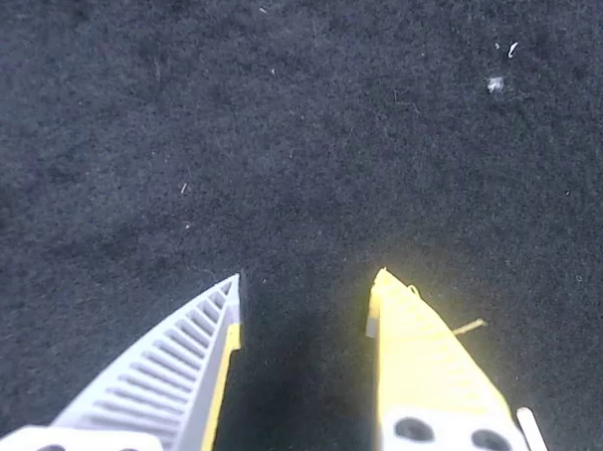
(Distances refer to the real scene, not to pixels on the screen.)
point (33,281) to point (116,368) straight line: 5.1 cm.
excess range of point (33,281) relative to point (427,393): 3.6 cm.
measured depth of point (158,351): 9.7 cm.
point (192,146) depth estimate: 13.8 cm.
